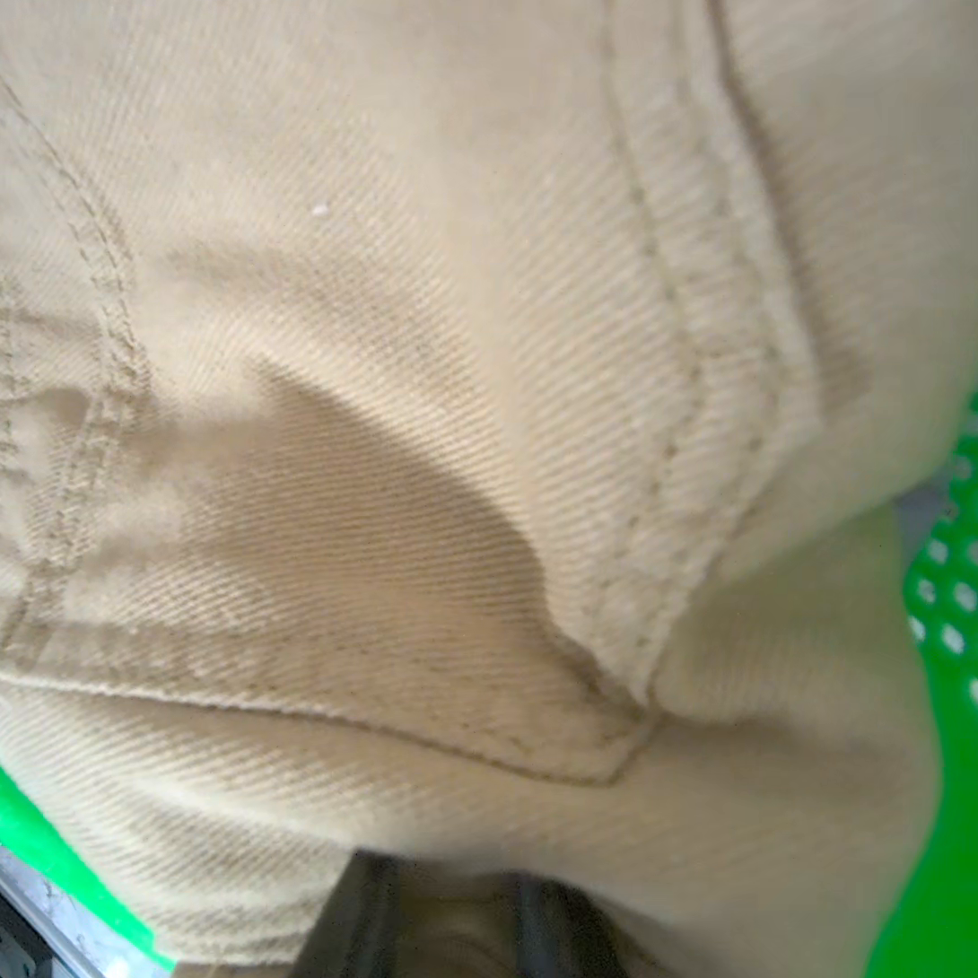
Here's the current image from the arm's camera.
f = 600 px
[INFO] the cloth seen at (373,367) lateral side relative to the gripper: left
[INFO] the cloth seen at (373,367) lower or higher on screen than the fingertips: higher
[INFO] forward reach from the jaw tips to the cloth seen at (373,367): 2.6 centimetres
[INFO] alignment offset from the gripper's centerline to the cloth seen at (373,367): left 1.4 centimetres, then up 6.8 centimetres
